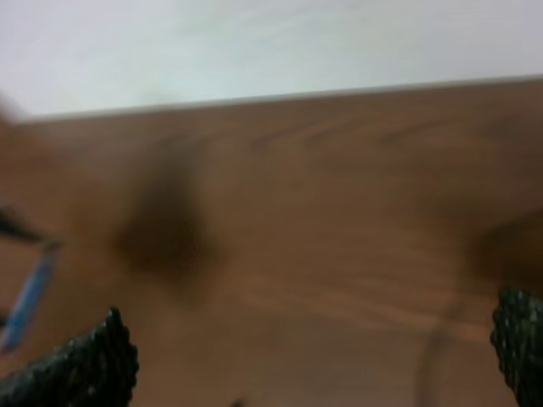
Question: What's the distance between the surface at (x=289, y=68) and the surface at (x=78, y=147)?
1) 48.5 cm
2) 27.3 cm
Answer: 1

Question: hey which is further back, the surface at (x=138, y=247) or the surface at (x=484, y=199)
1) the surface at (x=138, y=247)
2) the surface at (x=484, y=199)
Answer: 1

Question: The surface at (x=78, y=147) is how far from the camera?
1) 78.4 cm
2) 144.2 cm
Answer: 1

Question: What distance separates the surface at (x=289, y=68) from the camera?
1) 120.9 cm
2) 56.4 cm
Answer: 2

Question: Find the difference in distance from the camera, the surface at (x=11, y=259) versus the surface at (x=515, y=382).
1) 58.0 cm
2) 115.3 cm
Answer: 1

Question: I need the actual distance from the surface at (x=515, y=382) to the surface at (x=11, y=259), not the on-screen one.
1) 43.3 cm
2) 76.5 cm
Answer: 2

